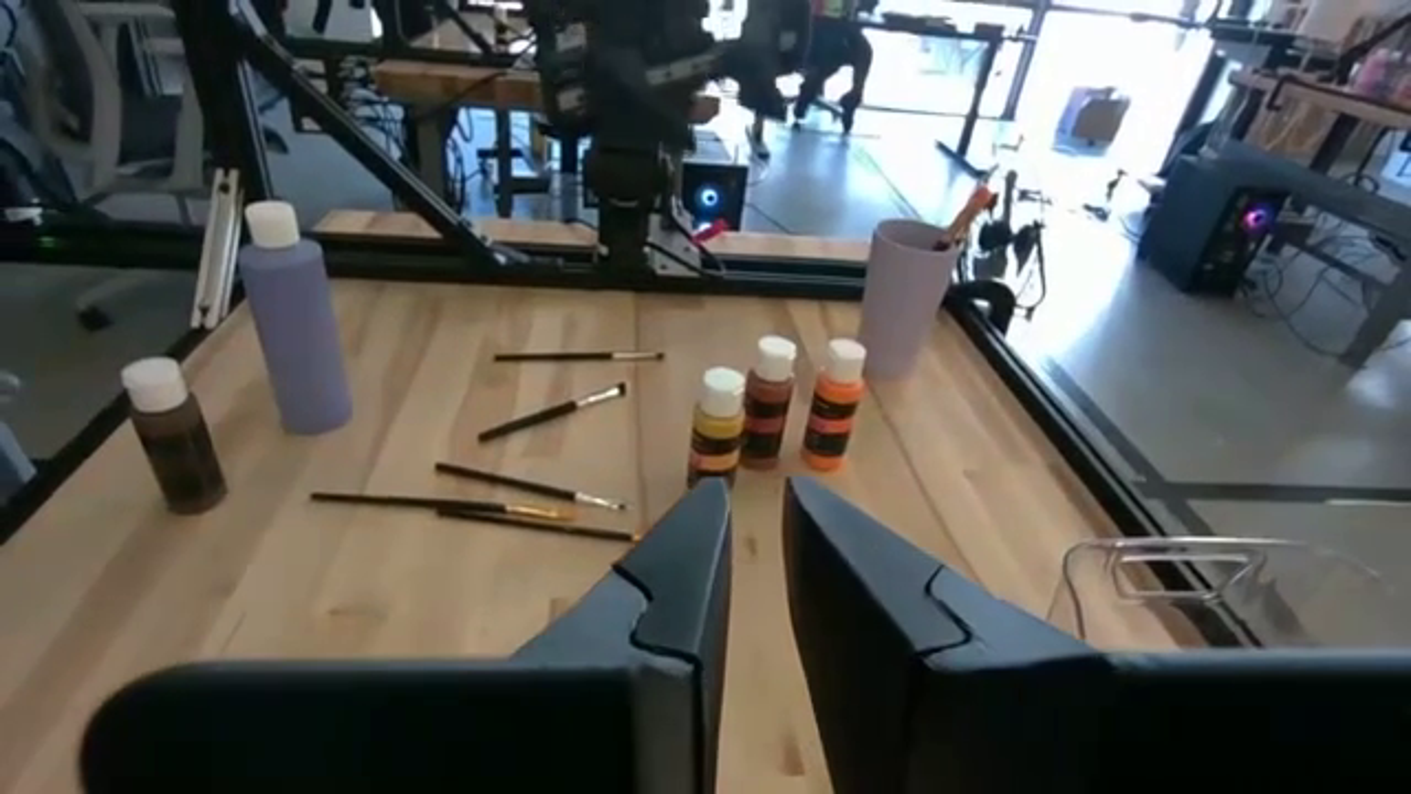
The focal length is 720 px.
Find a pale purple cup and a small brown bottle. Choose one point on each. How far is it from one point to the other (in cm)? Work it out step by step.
Pale purple cup: at (909, 267), depth ~ 60.6 cm
Small brown bottle: at (168, 422), depth ~ 41.3 cm
Offset across the image ~ 50.2 cm
Depth offset = 60.6 - 41.3 = 19.3 cm
Straight-line distance = sqrt(offset across the image**2 + depth offset**2) = sqrt(50.2**2 + 19.3**2) = 53.8 cm
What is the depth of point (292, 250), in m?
0.462
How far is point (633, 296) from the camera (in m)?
0.759
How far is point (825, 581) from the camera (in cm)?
8.9
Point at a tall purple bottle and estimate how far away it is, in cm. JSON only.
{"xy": [281, 261], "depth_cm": 45.3}
